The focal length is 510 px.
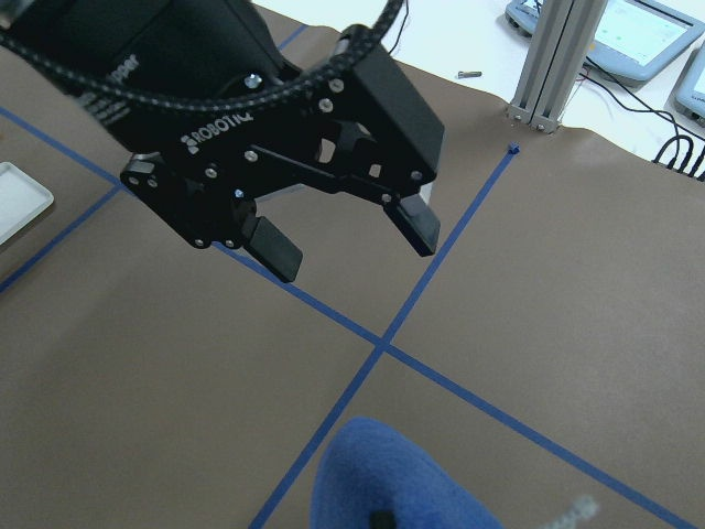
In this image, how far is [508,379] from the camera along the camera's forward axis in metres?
0.51

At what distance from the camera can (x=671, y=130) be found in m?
0.82

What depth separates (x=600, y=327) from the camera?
537 millimetres

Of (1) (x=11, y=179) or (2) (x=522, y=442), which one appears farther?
(1) (x=11, y=179)

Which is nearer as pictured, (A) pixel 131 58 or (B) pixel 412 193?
(A) pixel 131 58

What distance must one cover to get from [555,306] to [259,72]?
451mm

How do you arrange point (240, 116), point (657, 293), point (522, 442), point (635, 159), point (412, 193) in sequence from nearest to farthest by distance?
point (240, 116) → point (412, 193) → point (522, 442) → point (657, 293) → point (635, 159)

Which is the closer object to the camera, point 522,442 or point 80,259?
point 522,442

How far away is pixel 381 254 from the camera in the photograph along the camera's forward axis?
0.59 metres

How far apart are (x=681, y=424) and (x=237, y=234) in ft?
1.52

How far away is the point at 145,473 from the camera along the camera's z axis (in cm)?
47.4

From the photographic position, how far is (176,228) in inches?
10.32

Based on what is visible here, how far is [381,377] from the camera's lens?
0.52 m

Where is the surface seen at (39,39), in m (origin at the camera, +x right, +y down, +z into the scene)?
(-0.108, -0.077, 0.175)

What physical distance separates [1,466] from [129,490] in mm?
130

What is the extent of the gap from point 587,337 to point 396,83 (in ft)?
1.38

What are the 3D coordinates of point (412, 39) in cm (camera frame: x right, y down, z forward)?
(11.3, -43.2, 98.3)

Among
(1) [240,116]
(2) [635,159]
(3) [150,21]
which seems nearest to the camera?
(3) [150,21]

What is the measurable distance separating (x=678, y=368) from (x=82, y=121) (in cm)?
80.6

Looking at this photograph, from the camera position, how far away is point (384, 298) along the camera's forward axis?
0.56 meters

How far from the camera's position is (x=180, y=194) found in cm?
24.3

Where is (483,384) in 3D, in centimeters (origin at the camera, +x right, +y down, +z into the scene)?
(12.9, 12.1, 50.9)

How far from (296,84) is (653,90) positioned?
2.953 ft
